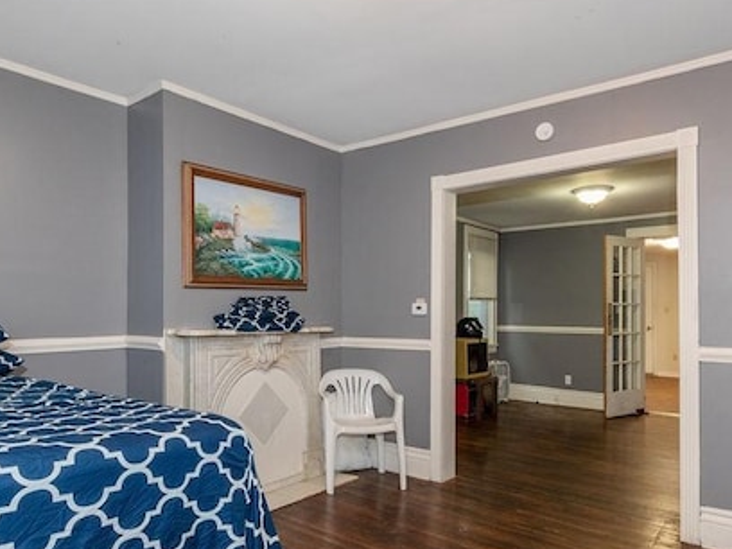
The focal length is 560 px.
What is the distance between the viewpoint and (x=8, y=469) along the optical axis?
3.81ft

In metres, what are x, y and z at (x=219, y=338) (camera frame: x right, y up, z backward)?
(-0.88, -0.39, -3.31)

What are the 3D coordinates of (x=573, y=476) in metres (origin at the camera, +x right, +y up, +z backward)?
(1.48, -1.45, -3.93)

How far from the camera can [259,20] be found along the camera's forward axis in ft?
8.45

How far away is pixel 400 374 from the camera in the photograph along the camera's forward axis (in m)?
4.05

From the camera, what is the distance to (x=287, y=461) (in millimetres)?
3700

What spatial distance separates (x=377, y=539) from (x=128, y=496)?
183 centimetres

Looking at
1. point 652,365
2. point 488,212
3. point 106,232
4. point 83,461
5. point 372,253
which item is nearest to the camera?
point 83,461

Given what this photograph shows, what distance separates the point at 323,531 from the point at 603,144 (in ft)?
8.77

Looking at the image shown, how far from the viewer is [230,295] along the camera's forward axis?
3.53 meters

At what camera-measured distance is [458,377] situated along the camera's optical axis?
6020mm

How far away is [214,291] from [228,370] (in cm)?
50

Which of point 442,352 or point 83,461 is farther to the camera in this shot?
point 442,352

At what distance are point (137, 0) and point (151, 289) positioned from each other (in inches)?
60.2

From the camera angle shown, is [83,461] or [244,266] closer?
[83,461]

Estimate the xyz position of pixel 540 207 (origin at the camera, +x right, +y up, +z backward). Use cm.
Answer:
(200, 76, -641)

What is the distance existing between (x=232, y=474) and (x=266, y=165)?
104 inches

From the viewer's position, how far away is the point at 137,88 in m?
3.32

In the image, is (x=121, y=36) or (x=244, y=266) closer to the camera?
(x=121, y=36)

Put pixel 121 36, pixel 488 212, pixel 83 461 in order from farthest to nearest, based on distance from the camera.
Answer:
1. pixel 488 212
2. pixel 121 36
3. pixel 83 461

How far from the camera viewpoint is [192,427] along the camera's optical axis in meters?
1.52

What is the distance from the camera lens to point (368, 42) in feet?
9.11

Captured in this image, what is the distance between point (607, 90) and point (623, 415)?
165 inches
